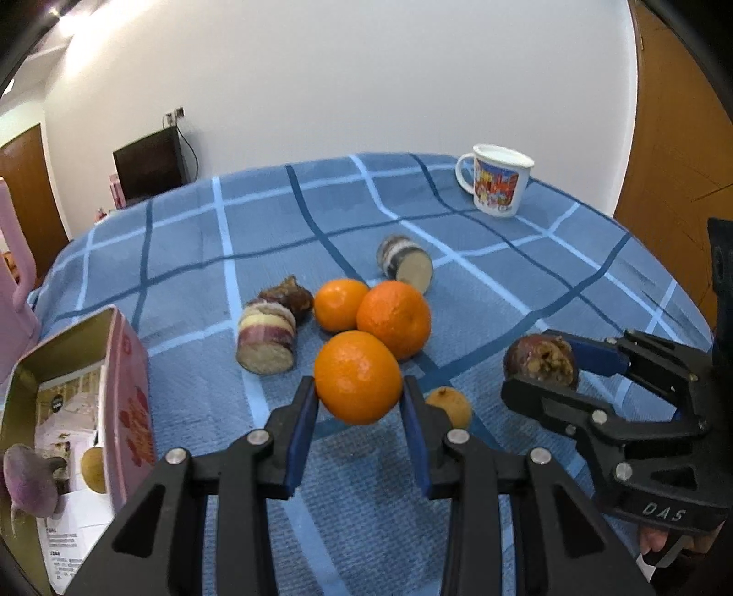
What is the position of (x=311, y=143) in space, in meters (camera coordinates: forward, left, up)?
(1.195, 0.236, 0.844)

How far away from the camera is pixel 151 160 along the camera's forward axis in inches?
48.34

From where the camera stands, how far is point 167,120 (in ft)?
3.723

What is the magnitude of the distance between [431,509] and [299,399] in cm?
8.5

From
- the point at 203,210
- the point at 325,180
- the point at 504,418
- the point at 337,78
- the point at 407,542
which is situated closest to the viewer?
the point at 407,542

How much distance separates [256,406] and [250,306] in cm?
6.2

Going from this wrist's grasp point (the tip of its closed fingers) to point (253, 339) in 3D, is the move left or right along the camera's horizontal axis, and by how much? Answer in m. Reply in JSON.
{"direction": "left", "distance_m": 0.060}

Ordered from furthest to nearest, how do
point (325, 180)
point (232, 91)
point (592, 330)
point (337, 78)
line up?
point (232, 91) > point (337, 78) > point (325, 180) > point (592, 330)

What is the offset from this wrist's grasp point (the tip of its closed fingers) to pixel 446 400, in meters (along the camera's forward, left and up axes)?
(0.003, -0.045, -0.009)

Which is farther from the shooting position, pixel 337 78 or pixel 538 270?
pixel 337 78

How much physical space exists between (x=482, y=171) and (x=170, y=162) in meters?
1.752

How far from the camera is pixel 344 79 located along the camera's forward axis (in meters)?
0.941

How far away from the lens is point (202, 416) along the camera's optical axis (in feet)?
0.464

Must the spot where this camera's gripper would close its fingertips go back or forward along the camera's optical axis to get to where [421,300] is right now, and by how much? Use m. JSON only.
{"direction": "forward", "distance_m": 0.038}

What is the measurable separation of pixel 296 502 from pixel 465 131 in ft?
4.435

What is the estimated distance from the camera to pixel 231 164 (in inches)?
52.61

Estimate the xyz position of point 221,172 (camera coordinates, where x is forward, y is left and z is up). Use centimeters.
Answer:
(137.9, 82.6, 84.9)

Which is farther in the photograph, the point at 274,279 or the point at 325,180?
the point at 325,180

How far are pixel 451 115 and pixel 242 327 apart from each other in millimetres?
1277

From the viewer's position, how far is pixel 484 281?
0.237m

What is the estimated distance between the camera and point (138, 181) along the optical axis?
1345mm

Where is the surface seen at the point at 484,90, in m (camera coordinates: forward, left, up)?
(0.828, -0.538, 0.960)

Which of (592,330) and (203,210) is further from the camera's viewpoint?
(203,210)

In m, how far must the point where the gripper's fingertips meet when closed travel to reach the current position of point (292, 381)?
0.054

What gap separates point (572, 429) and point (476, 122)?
1310 millimetres

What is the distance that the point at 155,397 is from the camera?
14.9 centimetres

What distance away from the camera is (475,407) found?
0.151 metres
